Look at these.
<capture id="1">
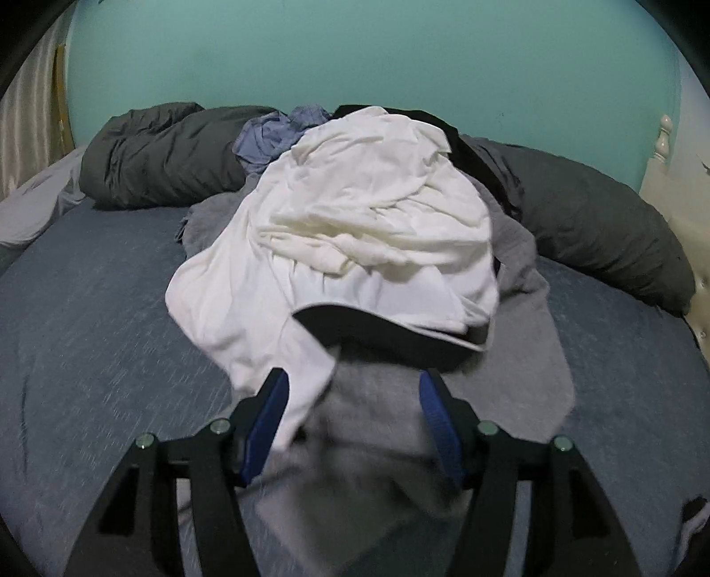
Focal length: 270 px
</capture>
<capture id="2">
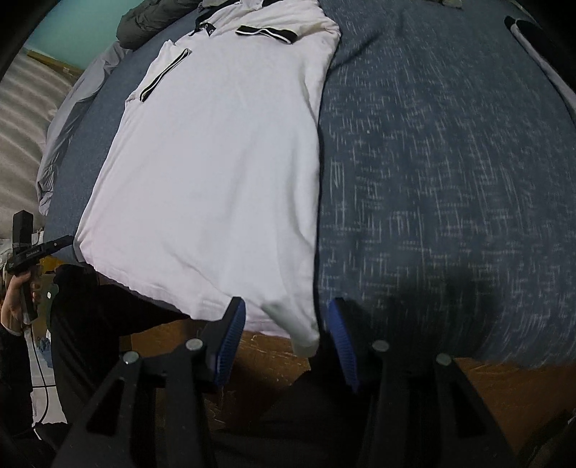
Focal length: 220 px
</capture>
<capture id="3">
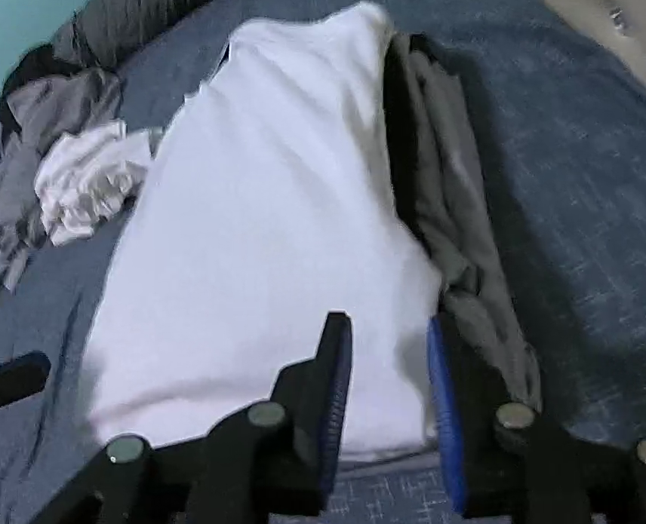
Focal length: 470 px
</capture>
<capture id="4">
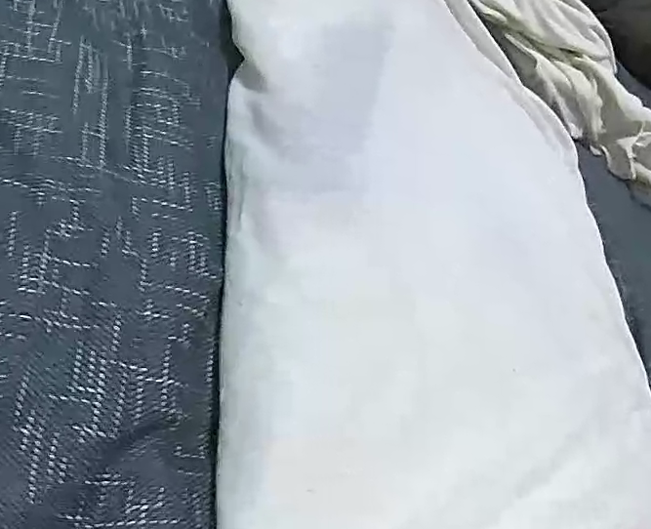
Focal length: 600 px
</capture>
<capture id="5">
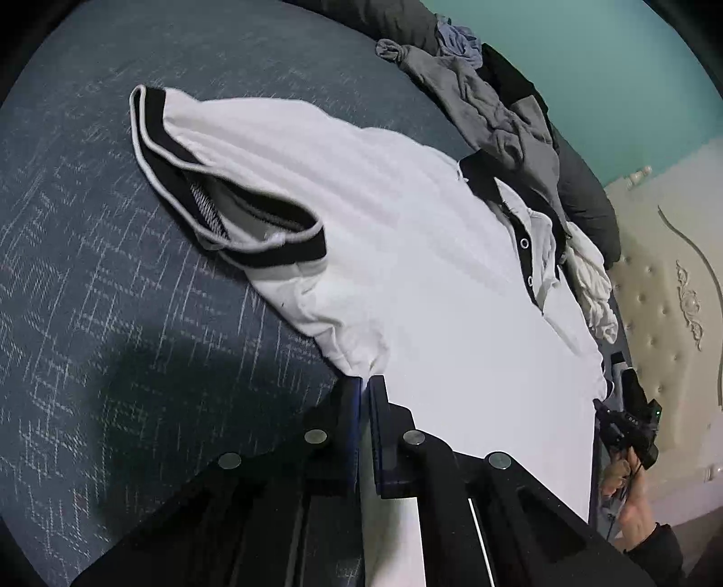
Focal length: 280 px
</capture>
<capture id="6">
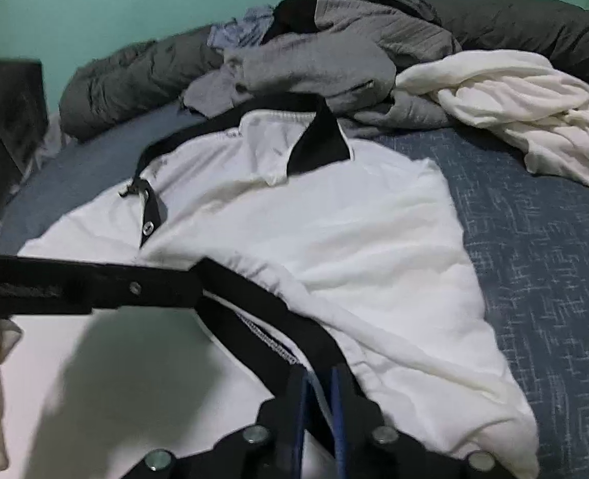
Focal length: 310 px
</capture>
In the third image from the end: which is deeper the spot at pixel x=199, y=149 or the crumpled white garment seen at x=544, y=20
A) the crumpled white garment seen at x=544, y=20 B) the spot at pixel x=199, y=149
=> A
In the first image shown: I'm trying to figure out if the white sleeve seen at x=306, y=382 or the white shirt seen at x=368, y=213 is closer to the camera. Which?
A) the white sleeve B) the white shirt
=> A
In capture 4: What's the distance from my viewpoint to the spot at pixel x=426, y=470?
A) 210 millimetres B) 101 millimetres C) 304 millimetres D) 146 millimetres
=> D
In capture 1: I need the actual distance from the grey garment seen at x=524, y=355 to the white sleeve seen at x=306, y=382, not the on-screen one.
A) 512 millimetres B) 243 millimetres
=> B
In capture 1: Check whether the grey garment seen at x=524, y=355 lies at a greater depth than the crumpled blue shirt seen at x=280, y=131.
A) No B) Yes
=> A
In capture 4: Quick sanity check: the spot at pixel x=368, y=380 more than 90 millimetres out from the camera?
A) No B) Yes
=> B
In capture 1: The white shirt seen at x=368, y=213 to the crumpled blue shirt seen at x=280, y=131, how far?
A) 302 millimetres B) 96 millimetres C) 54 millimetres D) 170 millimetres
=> A
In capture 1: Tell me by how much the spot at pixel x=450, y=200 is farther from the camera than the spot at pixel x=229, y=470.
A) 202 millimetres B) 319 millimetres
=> A
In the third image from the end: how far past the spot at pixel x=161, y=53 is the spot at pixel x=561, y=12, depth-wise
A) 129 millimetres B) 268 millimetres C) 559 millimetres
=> B
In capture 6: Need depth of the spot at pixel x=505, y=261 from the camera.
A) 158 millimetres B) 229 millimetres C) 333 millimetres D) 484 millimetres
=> A
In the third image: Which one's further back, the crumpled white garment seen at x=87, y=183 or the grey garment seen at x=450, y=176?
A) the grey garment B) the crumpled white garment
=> B
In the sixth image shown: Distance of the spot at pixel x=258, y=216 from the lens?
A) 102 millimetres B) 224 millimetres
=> B
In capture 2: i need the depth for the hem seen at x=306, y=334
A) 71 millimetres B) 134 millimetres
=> B
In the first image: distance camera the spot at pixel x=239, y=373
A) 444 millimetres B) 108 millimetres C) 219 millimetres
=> C
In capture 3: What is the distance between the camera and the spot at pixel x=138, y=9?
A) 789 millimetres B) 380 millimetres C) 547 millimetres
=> A
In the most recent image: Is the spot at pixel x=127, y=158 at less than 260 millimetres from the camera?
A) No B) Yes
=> A
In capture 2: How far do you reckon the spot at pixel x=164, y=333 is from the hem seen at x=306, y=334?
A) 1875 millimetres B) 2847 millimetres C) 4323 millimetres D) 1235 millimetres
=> D
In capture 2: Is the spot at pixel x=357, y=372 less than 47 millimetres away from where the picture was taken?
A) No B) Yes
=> A
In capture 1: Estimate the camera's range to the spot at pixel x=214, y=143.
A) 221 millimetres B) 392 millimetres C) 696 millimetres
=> B
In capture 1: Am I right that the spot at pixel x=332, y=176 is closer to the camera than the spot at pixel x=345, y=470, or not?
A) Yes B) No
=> B
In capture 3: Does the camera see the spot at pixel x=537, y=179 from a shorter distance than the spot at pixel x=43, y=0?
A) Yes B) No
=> A
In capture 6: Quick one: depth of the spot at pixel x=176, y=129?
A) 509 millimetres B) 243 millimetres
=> A
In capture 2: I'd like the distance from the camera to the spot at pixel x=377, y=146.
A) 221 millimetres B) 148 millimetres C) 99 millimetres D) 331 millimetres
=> B
